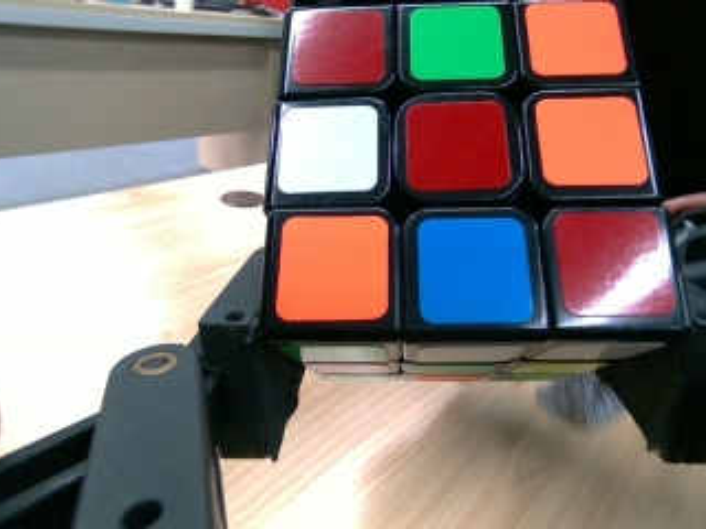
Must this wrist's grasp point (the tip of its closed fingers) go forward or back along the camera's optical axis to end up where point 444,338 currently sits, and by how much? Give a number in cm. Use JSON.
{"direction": "back", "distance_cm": 4.1}

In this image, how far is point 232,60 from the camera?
1670 millimetres

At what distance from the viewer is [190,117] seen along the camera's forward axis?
167.2 cm

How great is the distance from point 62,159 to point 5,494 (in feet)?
5.464

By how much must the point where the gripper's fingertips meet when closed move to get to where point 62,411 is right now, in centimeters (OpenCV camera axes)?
(-17.1, 7.0, 15.2)

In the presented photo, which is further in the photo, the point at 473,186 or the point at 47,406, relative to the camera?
the point at 47,406

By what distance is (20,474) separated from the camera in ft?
0.220

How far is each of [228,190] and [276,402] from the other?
485mm

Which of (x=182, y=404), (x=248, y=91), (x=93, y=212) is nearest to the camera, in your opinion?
(x=182, y=404)

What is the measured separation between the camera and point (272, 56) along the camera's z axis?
1749 mm

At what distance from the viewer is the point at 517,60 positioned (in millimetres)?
78

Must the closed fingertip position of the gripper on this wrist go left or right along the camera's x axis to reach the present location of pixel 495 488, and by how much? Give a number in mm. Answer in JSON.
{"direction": "right", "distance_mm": 53}

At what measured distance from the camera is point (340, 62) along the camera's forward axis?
0.082 metres

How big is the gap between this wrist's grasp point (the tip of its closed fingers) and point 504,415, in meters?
0.206

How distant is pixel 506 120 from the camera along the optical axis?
2.98 inches

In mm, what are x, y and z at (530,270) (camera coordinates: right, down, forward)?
(27, 1, 69)

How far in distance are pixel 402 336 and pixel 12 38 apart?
159.4 centimetres

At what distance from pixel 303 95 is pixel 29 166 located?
1.643 metres

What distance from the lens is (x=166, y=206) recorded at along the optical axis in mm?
492

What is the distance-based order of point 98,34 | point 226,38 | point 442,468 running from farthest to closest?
point 226,38 → point 98,34 → point 442,468

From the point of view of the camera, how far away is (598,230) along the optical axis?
7.0 centimetres

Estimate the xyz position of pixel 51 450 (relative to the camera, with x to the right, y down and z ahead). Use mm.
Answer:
(-42, 26, 70)

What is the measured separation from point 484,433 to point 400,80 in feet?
0.791

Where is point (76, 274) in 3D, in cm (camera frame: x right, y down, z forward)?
(-20.4, 0.7, 37.3)

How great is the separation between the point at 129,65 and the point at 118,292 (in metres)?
1.369

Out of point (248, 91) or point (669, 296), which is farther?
point (248, 91)

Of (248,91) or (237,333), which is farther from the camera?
(248,91)
